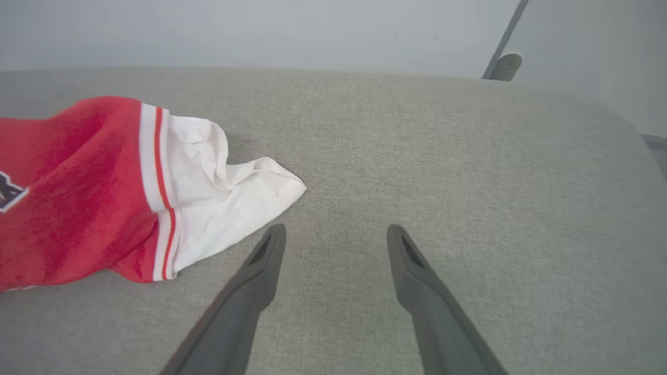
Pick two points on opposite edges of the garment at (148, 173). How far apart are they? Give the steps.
Real size ≈ 13.3 cm
Edge pixels: (145, 103), (155, 281)
Apparent size = √((155 - 145)² + (281 - 103)²) = 178 px
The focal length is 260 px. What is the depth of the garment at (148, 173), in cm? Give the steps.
Depth = focal length × real size / apparent size = 260 × 13.3 / 178 = 19.4 cm
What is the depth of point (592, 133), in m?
0.267
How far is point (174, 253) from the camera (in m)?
0.204
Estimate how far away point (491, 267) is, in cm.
19.8
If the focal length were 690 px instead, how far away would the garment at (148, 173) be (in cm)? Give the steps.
Depth = focal length × real size / apparent size = 690 × 13.3 / 178 = 51.6 cm
